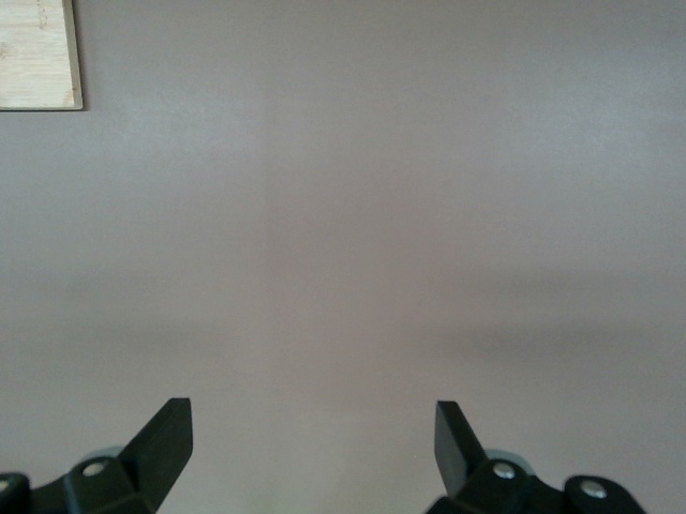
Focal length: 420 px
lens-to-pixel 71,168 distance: 54cm.
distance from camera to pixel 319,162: 52cm.
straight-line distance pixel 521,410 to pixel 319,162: 44cm.
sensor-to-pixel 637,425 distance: 57cm.
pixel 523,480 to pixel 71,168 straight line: 62cm.
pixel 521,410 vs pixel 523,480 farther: Pixel 521,410.
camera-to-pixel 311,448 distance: 60cm.
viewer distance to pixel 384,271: 54cm.
